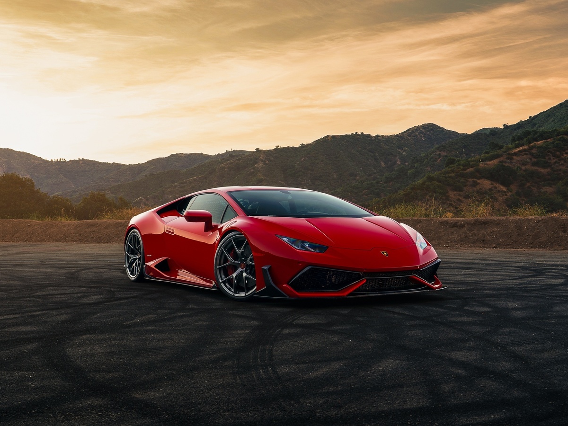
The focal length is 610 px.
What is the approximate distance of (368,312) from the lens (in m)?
5.88

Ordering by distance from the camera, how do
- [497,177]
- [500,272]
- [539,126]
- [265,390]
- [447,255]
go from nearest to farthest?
[265,390] → [500,272] → [447,255] → [497,177] → [539,126]

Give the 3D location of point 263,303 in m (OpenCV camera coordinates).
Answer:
(-0.22, 0.96, 6.51)

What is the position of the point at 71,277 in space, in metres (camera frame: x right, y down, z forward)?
(-3.14, 0.95, 9.00)

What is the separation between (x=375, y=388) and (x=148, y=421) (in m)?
1.29

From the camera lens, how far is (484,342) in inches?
183

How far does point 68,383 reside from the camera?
3.66m

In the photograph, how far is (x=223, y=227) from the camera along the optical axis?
693 cm

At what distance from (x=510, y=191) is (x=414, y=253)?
44175mm

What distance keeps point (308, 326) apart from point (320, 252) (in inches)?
41.9

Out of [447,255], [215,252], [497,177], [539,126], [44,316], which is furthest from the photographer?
[539,126]

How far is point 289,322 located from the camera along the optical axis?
547 centimetres

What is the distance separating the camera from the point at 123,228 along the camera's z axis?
799 inches

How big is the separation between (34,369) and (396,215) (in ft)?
54.2

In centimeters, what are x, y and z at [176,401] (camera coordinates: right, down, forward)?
(-58, 102, 331)

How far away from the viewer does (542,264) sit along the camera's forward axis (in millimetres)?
10454

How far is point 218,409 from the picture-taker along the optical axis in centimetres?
317

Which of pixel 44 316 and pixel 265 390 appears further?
pixel 44 316

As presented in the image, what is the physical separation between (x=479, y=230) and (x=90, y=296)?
11834 mm

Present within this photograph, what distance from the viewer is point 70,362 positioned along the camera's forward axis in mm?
4152

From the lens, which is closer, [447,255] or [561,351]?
[561,351]

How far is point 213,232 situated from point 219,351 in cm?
282

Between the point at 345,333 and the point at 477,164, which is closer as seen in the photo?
the point at 345,333
